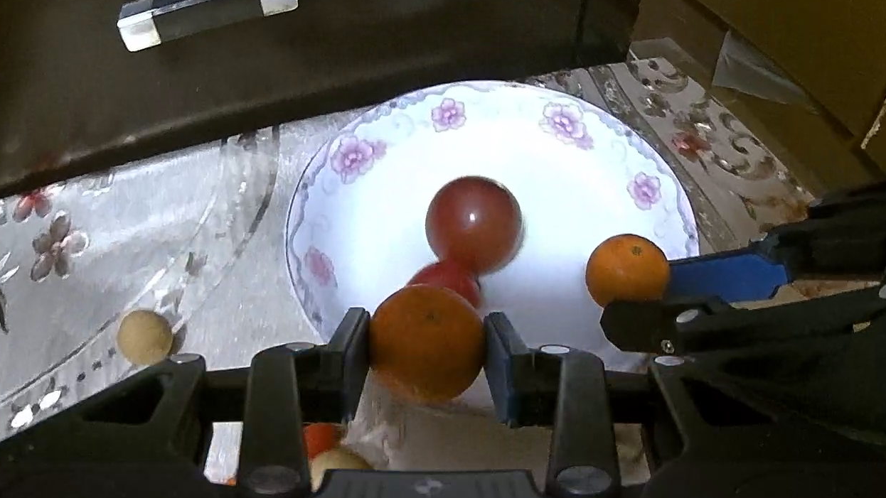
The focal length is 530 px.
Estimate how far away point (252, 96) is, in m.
0.291
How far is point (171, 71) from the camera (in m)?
0.260
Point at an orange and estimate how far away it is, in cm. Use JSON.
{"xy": [424, 336], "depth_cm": 13.5}
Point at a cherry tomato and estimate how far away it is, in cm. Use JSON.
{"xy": [448, 272], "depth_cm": 20.8}
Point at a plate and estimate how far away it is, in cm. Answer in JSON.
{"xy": [582, 176], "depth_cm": 26.7}
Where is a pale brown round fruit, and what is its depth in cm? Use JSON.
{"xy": [143, 329], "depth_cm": 20.1}
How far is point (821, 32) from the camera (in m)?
0.562
